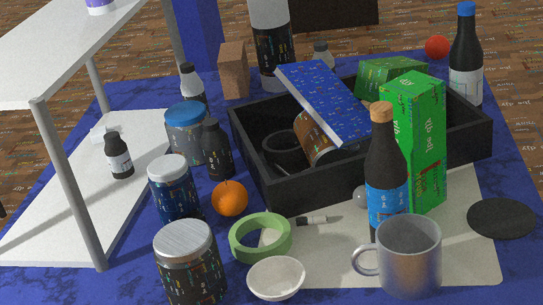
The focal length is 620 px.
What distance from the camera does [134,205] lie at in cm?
111.0

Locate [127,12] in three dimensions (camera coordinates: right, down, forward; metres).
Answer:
(-0.257, -0.251, 1.106)

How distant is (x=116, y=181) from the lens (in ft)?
3.89

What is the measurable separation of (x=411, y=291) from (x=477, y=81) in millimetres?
477

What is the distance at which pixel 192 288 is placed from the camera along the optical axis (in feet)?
2.78

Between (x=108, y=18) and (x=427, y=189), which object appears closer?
(x=427, y=189)

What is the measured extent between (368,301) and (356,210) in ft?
0.66

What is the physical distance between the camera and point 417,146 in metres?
0.91

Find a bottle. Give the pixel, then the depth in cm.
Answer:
[217,151], 111.8 cm

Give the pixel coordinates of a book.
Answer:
(327, 101)

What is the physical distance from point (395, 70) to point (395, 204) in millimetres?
315

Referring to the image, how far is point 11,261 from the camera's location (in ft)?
3.37

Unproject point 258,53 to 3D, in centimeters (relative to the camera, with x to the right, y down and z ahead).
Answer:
(-2.8, -22.4, 139.9)

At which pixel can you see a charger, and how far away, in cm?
[99, 133], 131.7 cm

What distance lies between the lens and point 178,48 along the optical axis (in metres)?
1.32

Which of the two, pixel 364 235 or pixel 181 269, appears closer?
pixel 181 269

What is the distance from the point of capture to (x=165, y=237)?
856 millimetres

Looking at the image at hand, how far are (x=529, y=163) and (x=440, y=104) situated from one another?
61.62 inches

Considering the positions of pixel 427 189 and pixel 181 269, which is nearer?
pixel 181 269

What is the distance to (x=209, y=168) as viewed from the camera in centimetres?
114.6
